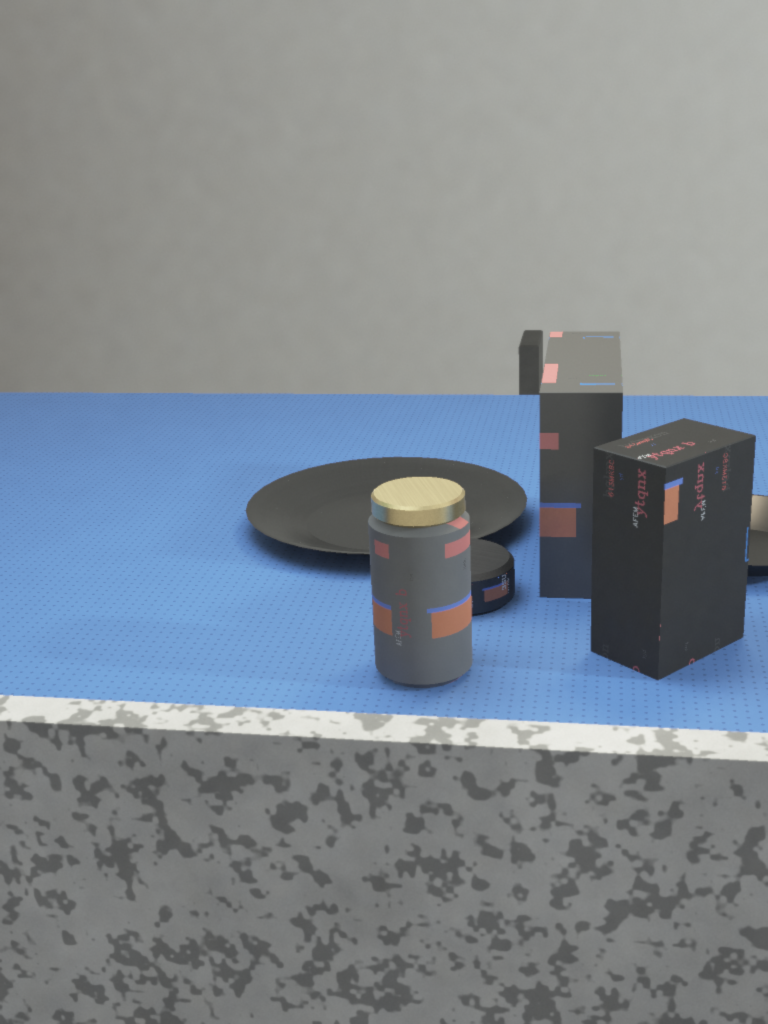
**The spot at pixel x=234, y=301: less than 8600 millimetres from camera? Reply YES or NO.**
YES

**The jar seen at x=421, y=581: less than 600 millimetres from camera? Reply YES or NO.**
NO

**The box seen at x=670, y=544: less than 400 millimetres from camera? Reply YES or NO.**
NO

**The plate seen at x=344, y=500: less than 600 millimetres from camera? Reply YES or NO.**
NO

**The spot at pixel x=720, y=489: less than 2000 millimetres from camera? Reply YES or NO.**
YES

**The spot at pixel x=658, y=625: less than 400 millimetres from camera? Reply YES or NO.**
NO

**How far off is the spot at pixel x=76, y=468 from whoever took this picture? Use mm.**
1376

